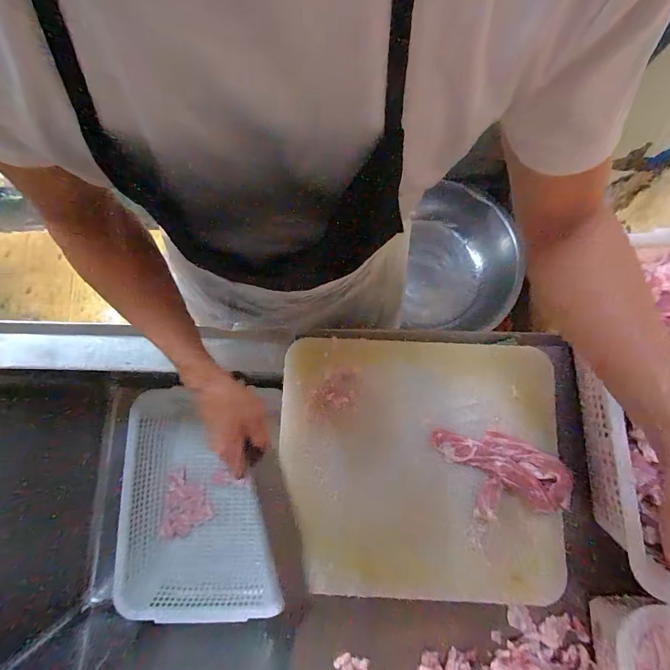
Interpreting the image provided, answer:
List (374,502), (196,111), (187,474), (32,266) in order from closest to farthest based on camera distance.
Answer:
1. (196,111)
2. (374,502)
3. (187,474)
4. (32,266)

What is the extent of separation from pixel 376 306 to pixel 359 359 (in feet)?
0.318

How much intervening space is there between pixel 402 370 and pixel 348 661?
398mm

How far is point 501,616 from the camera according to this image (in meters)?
0.495

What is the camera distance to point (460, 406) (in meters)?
0.506

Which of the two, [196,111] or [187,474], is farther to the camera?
[187,474]

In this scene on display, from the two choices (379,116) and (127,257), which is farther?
(127,257)

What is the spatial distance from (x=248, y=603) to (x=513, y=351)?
719 millimetres

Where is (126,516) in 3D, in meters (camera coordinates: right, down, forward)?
(-0.425, 0.371, 0.705)

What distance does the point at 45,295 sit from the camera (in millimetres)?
1410

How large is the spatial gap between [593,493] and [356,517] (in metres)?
0.343

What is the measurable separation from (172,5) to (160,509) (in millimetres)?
872

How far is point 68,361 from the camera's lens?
0.535m

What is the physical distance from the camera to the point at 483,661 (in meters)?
0.479

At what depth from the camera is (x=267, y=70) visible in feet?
0.611

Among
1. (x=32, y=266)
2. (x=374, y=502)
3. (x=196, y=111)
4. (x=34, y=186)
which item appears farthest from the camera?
(x=32, y=266)

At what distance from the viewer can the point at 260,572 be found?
0.752 m

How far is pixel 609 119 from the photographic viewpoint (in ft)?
0.802

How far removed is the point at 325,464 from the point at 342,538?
3.84 inches

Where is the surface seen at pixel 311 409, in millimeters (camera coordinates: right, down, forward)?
(-34, 109, 507)

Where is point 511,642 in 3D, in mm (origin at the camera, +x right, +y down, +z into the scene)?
(246, 428, 483)

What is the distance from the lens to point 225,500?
32.34 inches

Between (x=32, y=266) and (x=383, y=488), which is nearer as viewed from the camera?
(x=383, y=488)
